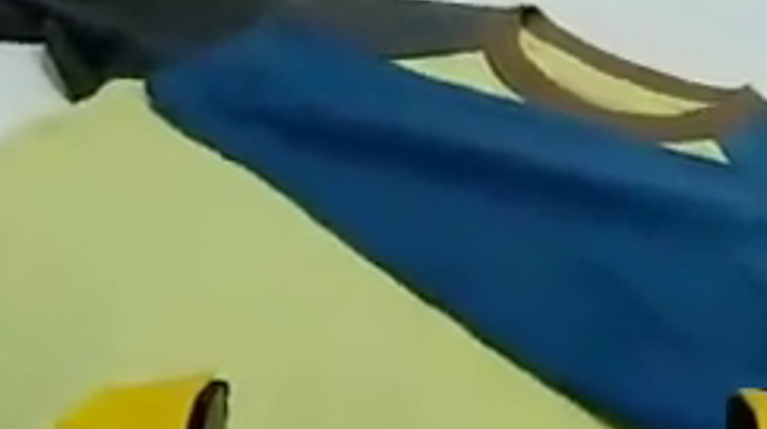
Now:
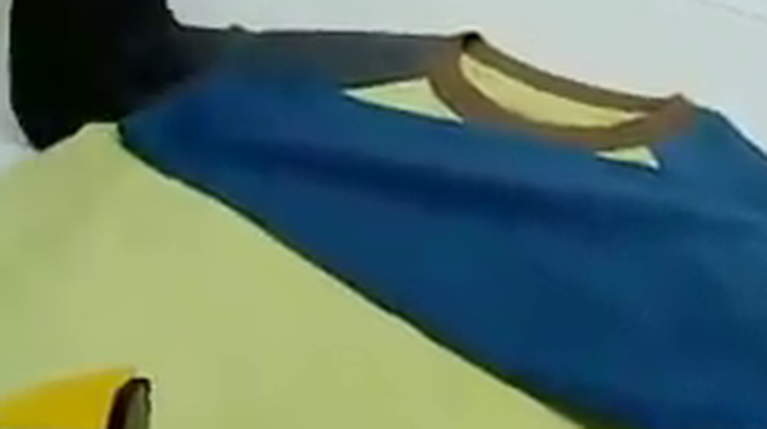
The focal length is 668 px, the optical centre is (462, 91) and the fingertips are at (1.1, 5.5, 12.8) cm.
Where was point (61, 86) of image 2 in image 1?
[91, 42]
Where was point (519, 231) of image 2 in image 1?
[574, 225]
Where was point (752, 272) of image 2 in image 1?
out of view
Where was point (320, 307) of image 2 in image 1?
[358, 295]
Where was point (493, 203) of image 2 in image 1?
[549, 192]
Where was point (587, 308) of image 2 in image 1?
[648, 313]
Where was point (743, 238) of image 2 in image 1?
out of view
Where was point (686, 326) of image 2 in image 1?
[748, 339]
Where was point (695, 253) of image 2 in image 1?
[762, 260]
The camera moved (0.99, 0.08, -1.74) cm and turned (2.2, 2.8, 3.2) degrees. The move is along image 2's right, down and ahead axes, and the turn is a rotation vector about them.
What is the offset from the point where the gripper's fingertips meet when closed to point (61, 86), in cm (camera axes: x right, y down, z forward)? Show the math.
Match in image 1: (91, 42)
Lens distortion: too large to triangulate
Depth ~ 28.2 cm
Right of the camera ~ -19.5 cm
Down from the camera ~ -0.2 cm
From the fingertips = (right, down, depth) - fingertips = (-19.5, -0.2, 28.2) - (1.1, 5.5, 12.8) = (-20.6, -5.7, 15.4) cm
Between the fingers? no
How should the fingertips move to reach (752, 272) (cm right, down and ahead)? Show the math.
Match in image 1: out of view, so can't triangulate
Depth ~ 22.1 cm
Right of the camera ~ 10.6 cm
Down from the camera ~ 6.6 cm
From the fingertips = (right, down, depth) - fingertips = (10.6, 6.6, 22.1) - (1.1, 5.5, 12.8) = (9.5, 1.1, 9.3) cm
Between the fingers? no
